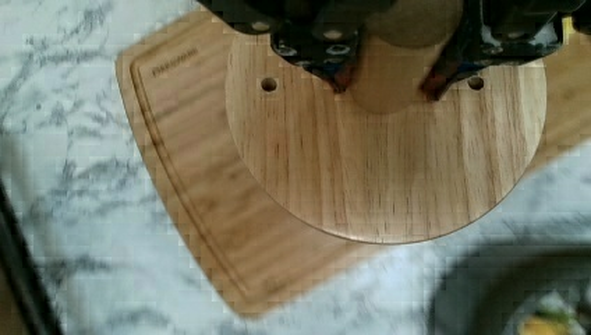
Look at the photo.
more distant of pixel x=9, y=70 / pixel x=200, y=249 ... pixel x=9, y=70
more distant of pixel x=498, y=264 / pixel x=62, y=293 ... pixel x=62, y=293
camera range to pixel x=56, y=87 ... 45.4cm
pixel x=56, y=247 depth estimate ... 42.8cm
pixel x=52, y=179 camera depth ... 43.9cm
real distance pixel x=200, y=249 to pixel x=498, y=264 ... 24.8cm
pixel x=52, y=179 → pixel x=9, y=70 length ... 13.4cm
